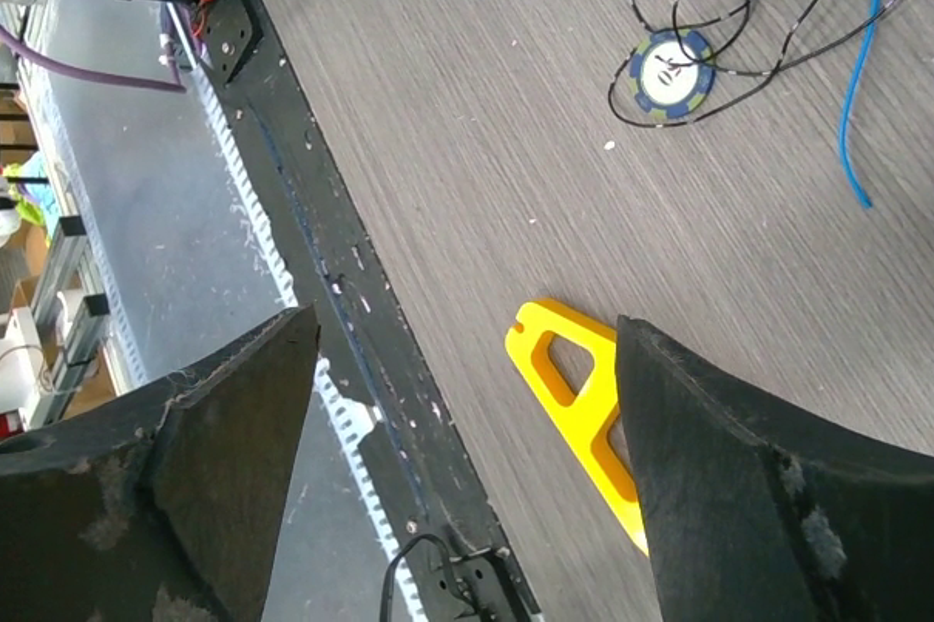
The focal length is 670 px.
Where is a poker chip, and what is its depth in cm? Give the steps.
Pixel: (670, 82)
Edge pixels: (667, 31), (674, 121)
Apparent size = √((674 − 667)² + (121 − 31)²) = 90 px
True size ≈ 4.0 cm
Depth = focal length × true size ÷ apparent size = 670 × 4.0 ÷ 90 = 29.8 cm
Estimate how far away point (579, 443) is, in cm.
33.8
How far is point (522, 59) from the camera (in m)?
0.352
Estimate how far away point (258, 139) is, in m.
0.539
